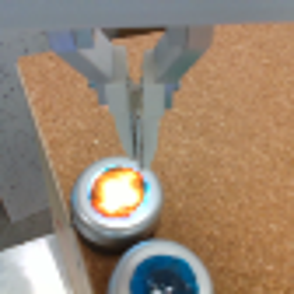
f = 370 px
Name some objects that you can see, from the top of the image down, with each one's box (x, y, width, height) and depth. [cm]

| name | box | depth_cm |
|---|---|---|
| silver round tin | [70, 158, 91, 90] | 25.8 |
| silver round tin | [108, 238, 106, 56] | 23.7 |

